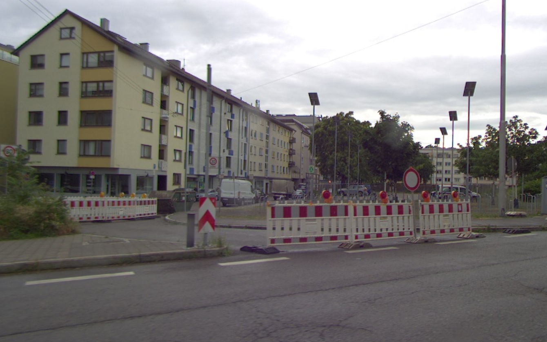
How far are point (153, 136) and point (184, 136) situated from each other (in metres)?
6.48

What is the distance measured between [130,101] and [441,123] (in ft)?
98.8

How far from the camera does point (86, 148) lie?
40.9m

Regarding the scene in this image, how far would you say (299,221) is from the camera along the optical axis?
1456 centimetres

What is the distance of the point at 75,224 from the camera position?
12213 millimetres

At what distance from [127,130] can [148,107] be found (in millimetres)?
4307

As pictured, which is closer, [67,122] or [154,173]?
[67,122]

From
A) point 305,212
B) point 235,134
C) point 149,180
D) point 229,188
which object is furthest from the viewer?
point 235,134

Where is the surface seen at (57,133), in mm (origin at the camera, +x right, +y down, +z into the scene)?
(-21109, -3541, 41296)

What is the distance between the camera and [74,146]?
40.7 metres

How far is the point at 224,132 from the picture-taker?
201 ft

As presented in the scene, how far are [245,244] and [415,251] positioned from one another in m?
3.82

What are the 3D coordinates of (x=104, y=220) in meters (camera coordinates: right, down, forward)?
(-7.95, 2.26, 19.67)

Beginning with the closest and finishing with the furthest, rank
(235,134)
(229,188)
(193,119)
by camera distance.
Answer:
(229,188) < (193,119) < (235,134)

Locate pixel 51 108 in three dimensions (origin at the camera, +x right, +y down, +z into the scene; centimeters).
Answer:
(-2184, -592, 4162)

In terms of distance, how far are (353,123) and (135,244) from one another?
69.7m

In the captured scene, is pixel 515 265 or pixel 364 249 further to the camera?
pixel 364 249

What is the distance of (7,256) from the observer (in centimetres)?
785

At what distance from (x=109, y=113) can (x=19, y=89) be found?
1105 cm

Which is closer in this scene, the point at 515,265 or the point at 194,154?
the point at 515,265

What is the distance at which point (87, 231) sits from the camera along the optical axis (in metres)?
11.7

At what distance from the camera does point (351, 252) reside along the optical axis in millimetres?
9774

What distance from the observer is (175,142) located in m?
49.5
